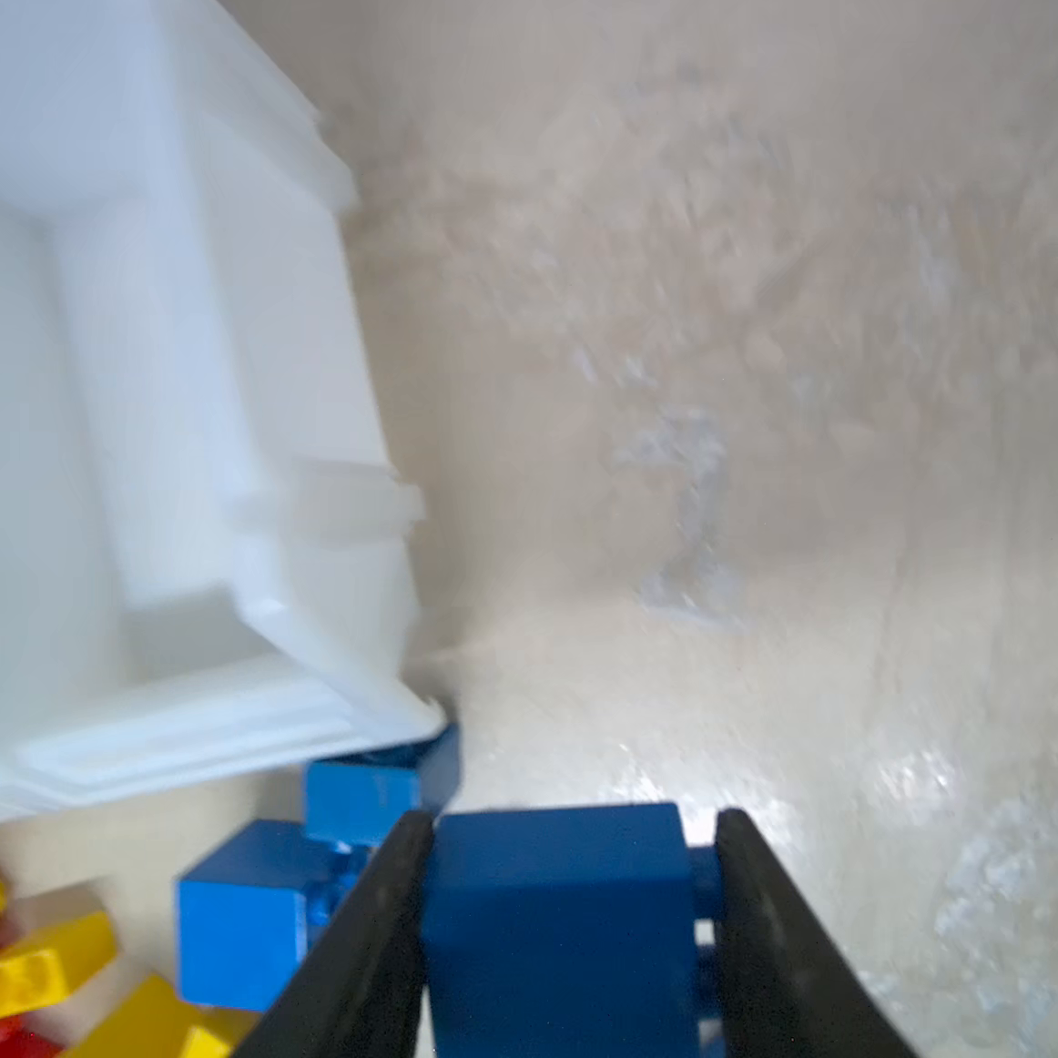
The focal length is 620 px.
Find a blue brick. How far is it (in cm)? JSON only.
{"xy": [561, 950], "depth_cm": 7.8}
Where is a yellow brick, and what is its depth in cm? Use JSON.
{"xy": [33, 972], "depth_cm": 19.4}
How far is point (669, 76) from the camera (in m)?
0.173
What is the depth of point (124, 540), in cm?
20.0
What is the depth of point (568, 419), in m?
0.179
